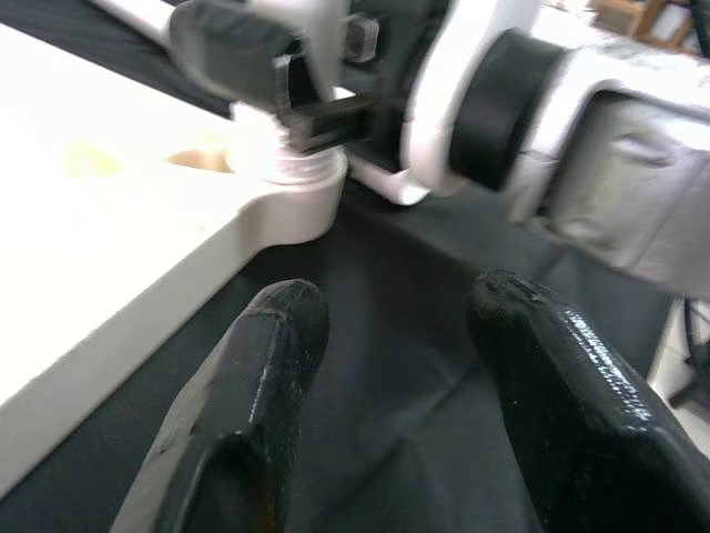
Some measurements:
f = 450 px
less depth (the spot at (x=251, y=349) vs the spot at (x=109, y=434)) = the spot at (x=251, y=349)
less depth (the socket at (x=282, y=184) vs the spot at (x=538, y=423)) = the spot at (x=538, y=423)
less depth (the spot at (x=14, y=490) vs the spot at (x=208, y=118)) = the spot at (x=14, y=490)
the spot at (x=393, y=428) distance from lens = 177 mm
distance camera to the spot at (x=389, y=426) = 177 mm
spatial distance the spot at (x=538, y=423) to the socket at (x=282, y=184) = 159 mm
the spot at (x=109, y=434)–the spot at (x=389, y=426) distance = 99 mm
